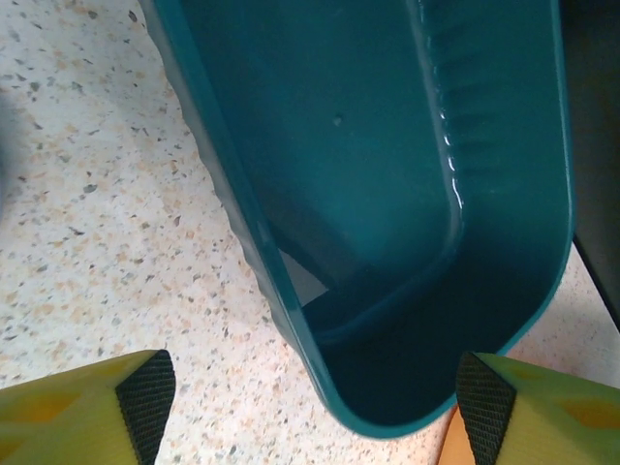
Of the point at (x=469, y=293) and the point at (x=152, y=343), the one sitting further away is the point at (x=469, y=293).
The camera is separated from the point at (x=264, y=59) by 16.2 centimetres.
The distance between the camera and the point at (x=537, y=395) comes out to 6.6 centimetres.
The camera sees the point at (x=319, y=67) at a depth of 17.6 centimetres.
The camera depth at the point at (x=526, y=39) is 16.9 centimetres.
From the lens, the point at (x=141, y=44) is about 14.0 centimetres away.
